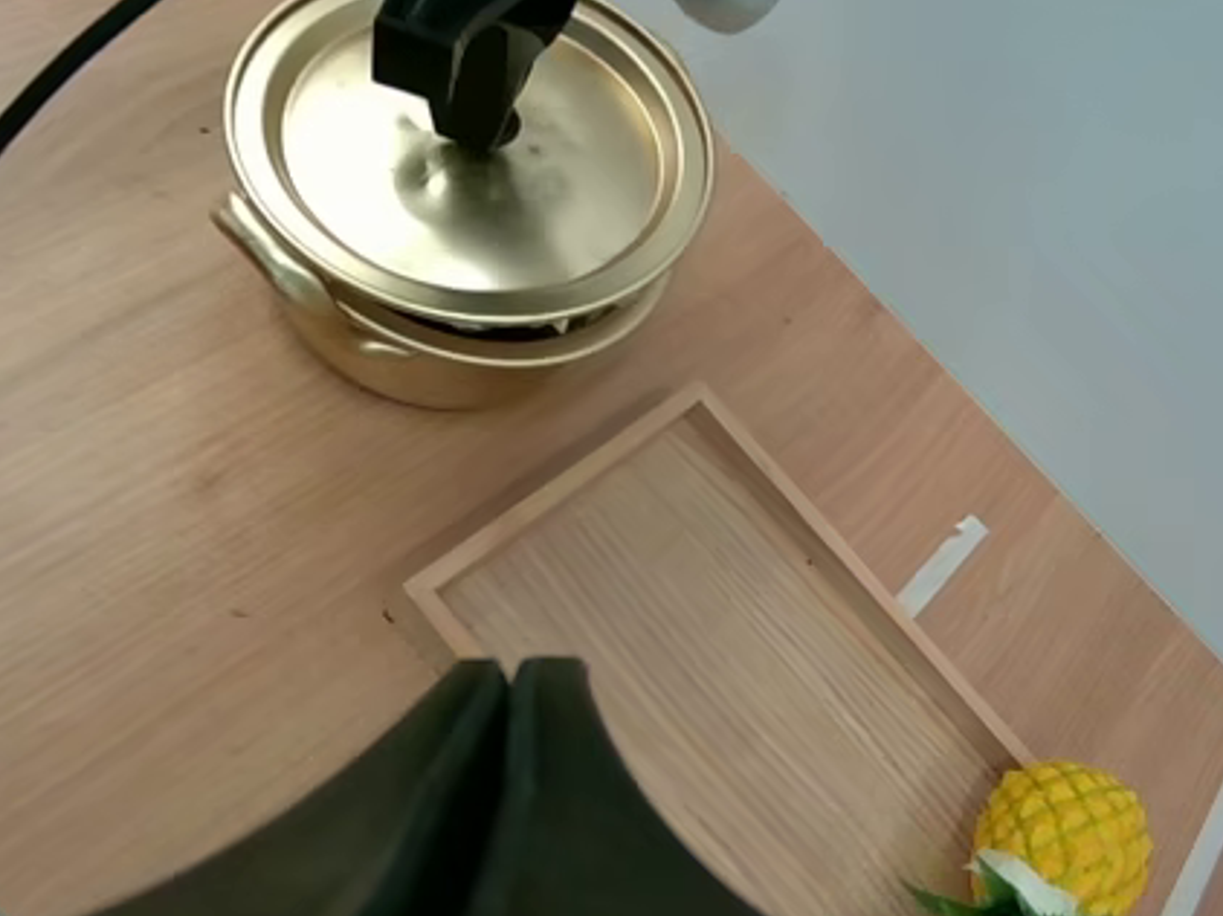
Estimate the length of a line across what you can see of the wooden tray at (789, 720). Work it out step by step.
True size: about 19.7 cm
Edge pixels: (538, 491), (903, 892)
Size in pixels = sqrt((903 - 538)^2 + (892 - 491)^2) = 542 px
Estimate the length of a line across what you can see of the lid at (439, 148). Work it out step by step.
True size: about 17.5 cm
Edge pixels: (226, 123), (712, 181)
Size in pixels = sqrt((712 - 226)^2 + (181 - 123)^2) = 489 px
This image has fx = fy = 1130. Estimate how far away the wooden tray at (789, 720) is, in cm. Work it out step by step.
Depth = focal length * true size / size in pixels = 1130 * 19.7 / 542 = 41.1 cm
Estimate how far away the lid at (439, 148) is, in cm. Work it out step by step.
Depth = focal length * true size / size in pixels = 1130 * 17.5 / 489 = 40.4 cm
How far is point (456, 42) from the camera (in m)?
0.27
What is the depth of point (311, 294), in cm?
34.6
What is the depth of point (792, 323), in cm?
54.2
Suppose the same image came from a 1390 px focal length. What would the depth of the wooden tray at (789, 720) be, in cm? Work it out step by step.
Depth = focal length * true size / size in pixels = 1390 * 19.7 / 542 = 50.5 cm
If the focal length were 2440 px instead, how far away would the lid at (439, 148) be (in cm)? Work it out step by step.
Depth = focal length * true size / size in pixels = 2440 * 17.5 / 489 = 87.3 cm
